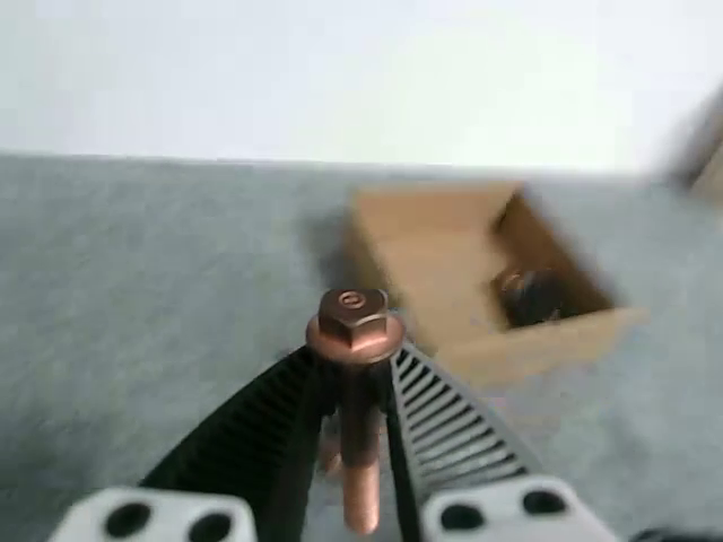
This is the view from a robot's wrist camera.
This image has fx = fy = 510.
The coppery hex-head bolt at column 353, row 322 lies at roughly 10 centimetres from the camera.
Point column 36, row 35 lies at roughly 36 centimetres from the camera.
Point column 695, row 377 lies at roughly 38 centimetres from the camera.
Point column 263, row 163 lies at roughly 47 centimetres from the camera.
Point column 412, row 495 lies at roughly 8 centimetres from the camera.
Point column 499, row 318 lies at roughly 38 centimetres from the camera.
